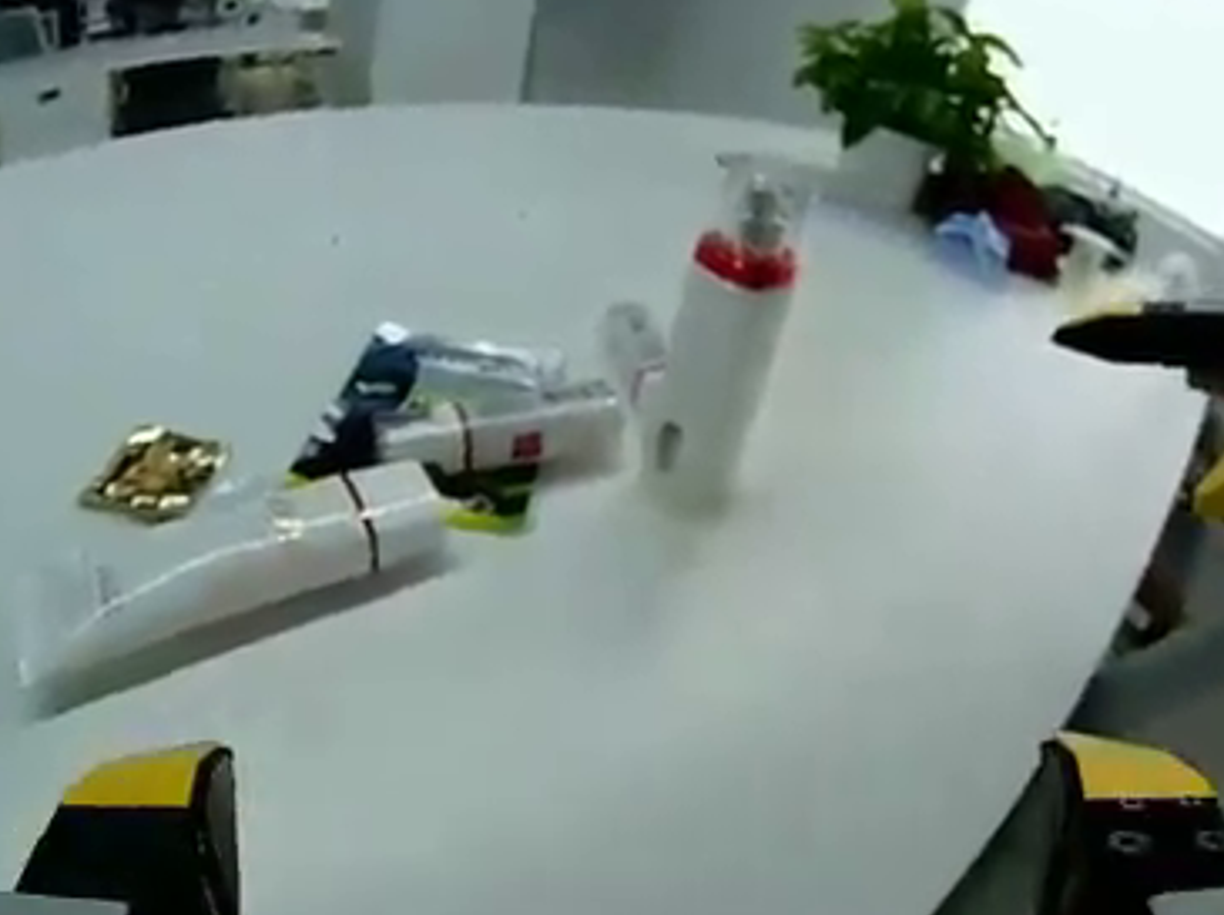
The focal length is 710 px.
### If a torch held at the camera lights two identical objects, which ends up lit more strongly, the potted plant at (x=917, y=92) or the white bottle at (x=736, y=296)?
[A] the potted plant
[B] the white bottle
B

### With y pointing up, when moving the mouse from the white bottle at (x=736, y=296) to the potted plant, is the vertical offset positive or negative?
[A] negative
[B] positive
B

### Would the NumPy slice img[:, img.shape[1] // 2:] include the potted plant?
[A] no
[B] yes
B

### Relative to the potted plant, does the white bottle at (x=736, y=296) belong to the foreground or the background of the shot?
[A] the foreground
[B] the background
A

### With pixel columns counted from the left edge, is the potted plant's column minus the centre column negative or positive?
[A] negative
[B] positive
B

